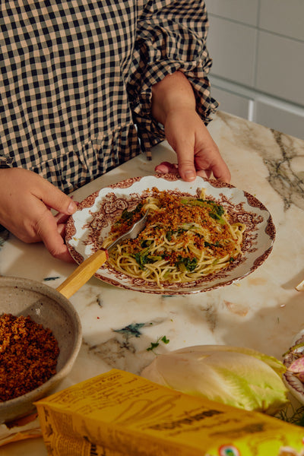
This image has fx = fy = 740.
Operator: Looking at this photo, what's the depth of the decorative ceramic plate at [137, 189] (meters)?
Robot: Looks like 1.020 m.
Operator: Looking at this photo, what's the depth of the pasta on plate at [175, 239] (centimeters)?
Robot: The depth is 92.9 cm.
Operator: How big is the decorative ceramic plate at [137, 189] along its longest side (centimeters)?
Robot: 26.8 cm end to end.
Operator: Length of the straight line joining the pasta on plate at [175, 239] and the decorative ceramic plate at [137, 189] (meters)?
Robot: roughly 0.124 m
